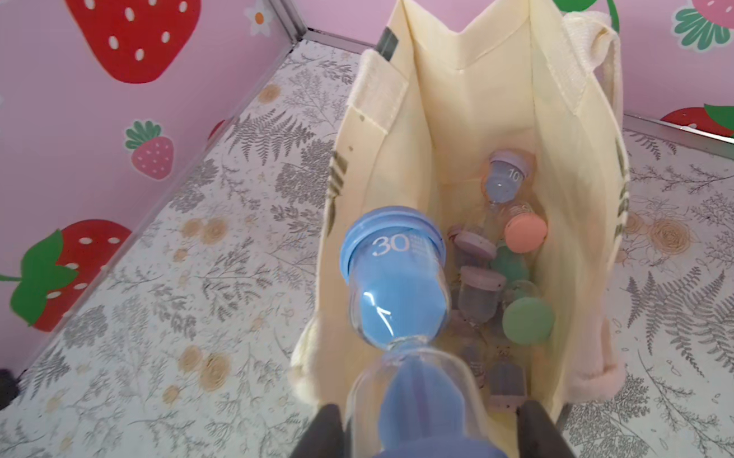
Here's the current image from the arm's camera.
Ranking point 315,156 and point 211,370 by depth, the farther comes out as point 315,156.
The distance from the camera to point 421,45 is 24.6cm.
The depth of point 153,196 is 68.8cm.
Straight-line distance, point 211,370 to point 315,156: 29.0cm.
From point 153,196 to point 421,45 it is 58.7cm.
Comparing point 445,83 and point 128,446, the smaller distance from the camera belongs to point 445,83.
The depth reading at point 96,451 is 49.3cm.
